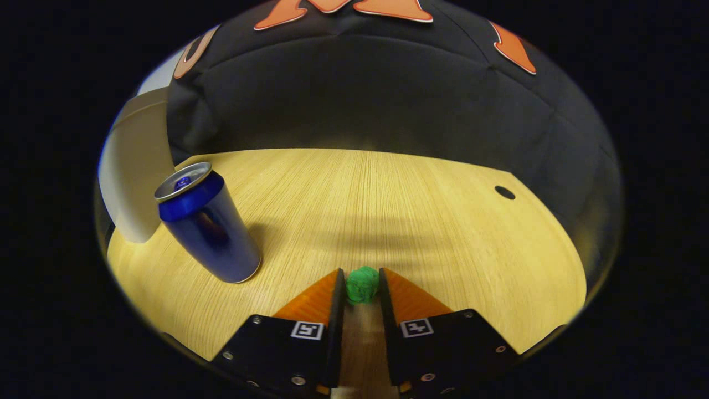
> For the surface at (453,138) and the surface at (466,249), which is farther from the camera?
surface at (453,138)
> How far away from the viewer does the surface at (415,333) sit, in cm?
6.3
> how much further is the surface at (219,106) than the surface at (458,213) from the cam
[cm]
9.6
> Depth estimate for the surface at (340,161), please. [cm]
44.4
